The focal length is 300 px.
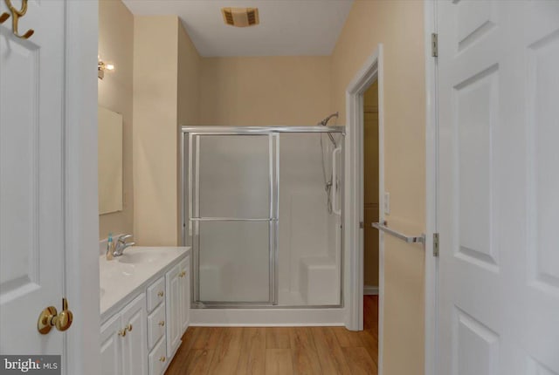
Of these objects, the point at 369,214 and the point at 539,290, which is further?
the point at 369,214

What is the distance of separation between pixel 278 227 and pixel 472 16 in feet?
7.70

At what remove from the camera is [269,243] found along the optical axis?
3.02 meters

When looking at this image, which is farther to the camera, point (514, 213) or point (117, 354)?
point (117, 354)

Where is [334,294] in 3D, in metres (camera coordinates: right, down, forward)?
(0.54, 1.06, 2.97)

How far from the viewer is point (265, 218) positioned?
3.01 meters

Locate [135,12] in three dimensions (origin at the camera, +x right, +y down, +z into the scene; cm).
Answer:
(-129, -157, 269)

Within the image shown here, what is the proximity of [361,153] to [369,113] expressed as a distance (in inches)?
48.5

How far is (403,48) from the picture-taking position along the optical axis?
5.03ft

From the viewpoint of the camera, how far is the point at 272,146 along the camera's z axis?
9.86 feet

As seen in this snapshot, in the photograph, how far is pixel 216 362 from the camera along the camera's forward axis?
2.27m

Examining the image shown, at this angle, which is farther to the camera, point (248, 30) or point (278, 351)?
point (248, 30)

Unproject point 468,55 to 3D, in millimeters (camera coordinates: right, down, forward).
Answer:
(625, -437, 989)

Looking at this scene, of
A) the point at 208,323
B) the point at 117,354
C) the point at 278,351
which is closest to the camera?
the point at 117,354

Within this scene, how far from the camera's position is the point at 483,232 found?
922 mm

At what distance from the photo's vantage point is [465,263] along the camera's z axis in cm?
101

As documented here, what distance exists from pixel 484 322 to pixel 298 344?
6.28 ft

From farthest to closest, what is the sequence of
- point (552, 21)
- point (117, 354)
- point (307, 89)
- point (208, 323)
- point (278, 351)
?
point (307, 89) → point (208, 323) → point (278, 351) → point (117, 354) → point (552, 21)

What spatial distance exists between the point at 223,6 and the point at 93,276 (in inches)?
98.4

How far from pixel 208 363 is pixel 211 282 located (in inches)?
32.5

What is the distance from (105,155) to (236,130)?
47.1 inches

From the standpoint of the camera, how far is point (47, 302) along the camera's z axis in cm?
80

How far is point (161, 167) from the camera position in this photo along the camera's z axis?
2.75 meters
